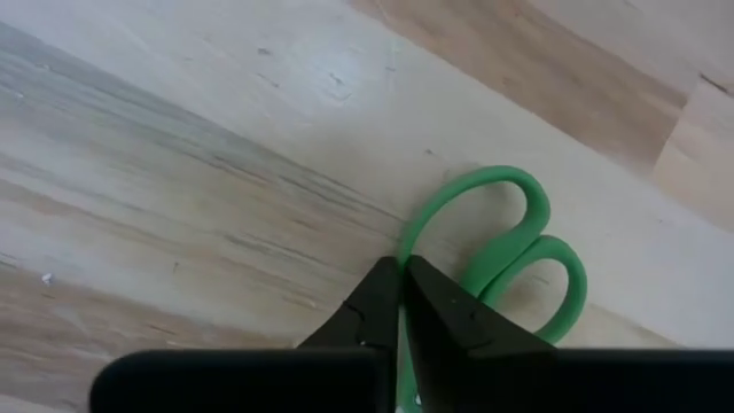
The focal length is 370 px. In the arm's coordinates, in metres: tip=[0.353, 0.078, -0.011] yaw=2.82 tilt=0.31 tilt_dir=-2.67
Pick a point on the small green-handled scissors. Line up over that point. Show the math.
Small green-handled scissors: pixel (504, 258)
Going straight down, the gripper lands at: (402, 273)
Offset right in the picture ~ 0.029 m
Offset up in the picture ~ 0.005 m
Picture right, in the arm's axes = (cos(yaw), sin(yaw)) = (cos(2.82), sin(2.82)) = (-0.949, 0.316)
Picture up, in the arm's axes = (-sin(yaw), cos(yaw)) = (-0.316, -0.949)
Move = offset right * picture right + offset up * picture up = 0.029 * (-0.949, 0.316) + 0.005 * (-0.316, -0.949) = (-0.029, 0.004) m
Goal = tip + move = (0.353, 0.078) + (-0.029, 0.004) = (0.324, 0.082) m
Length of the move = sqrt((-0.029)**2 + 0.004**2) = 0.029 m
Lined up to begin with (within 0.02 m)? 0.029 >= 0.02, so no
